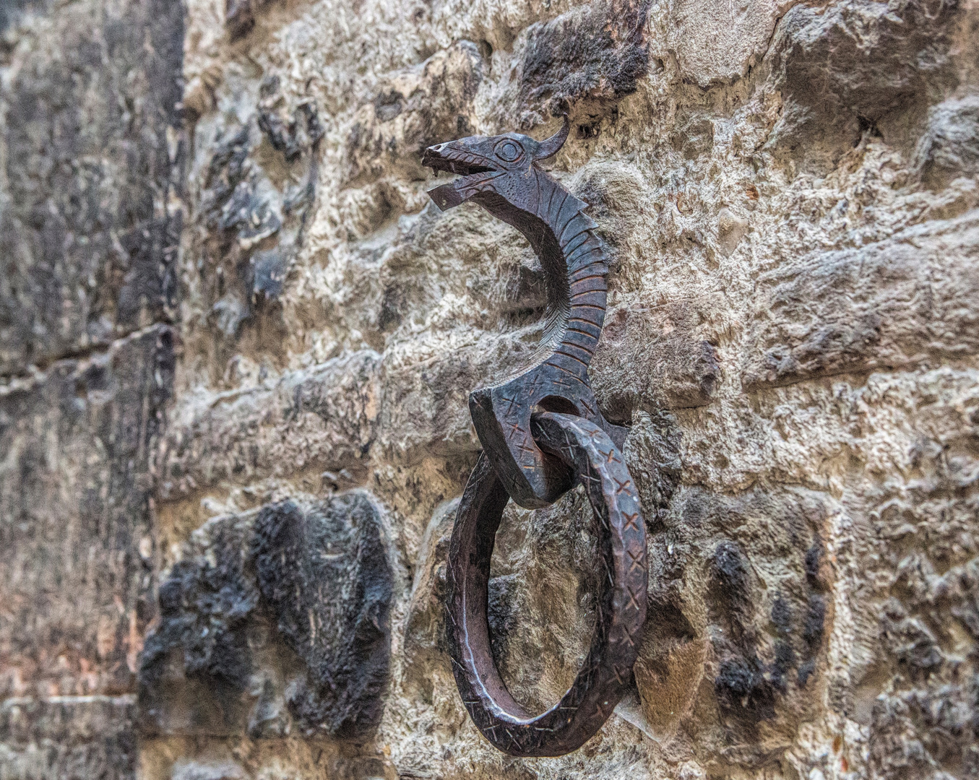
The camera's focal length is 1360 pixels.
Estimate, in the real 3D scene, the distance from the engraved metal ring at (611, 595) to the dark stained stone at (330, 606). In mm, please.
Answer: 226mm
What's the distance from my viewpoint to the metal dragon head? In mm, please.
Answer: 598mm
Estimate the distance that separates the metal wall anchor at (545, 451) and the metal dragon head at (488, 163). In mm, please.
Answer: 128mm
